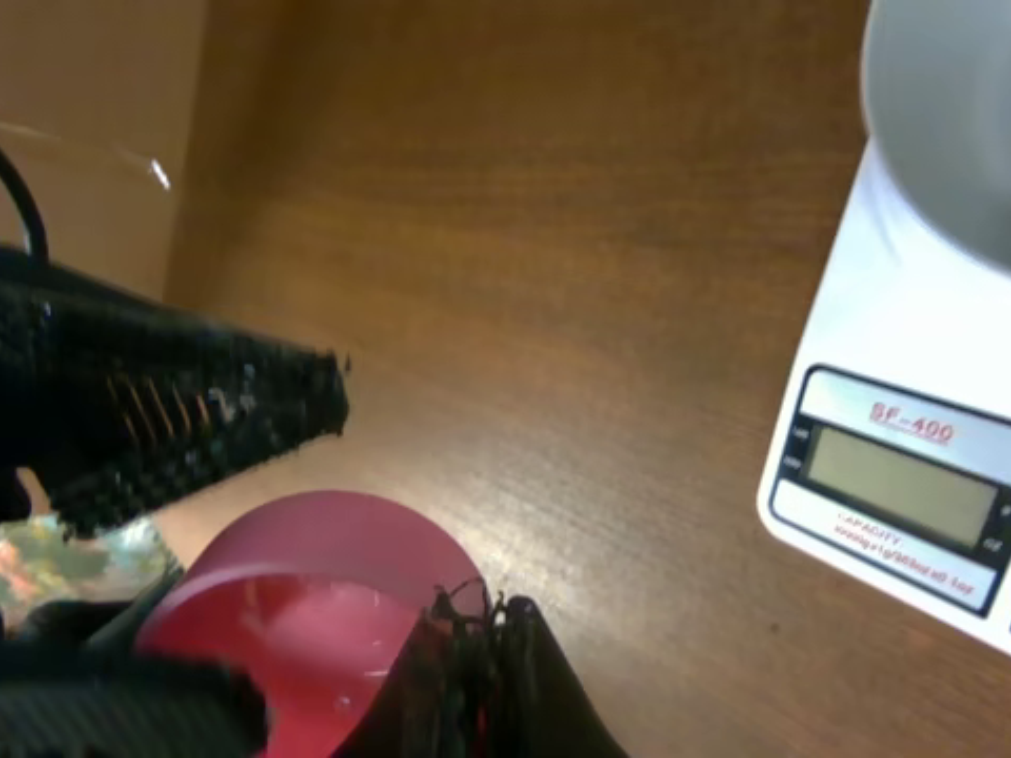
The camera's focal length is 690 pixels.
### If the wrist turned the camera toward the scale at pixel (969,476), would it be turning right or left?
right

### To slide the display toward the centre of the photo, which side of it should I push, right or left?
right

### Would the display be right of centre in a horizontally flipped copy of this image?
no

